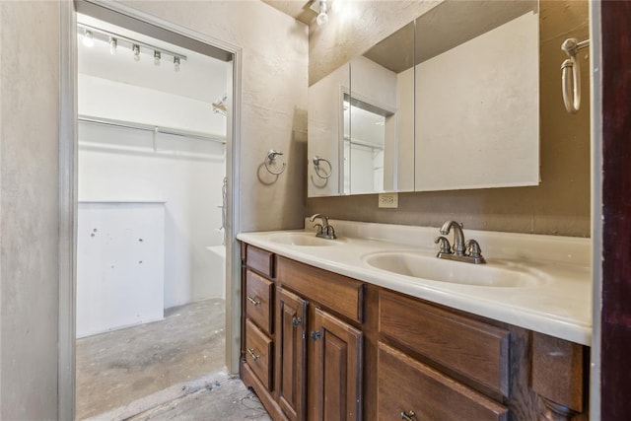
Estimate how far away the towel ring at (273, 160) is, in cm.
173.0
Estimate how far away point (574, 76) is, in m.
0.688
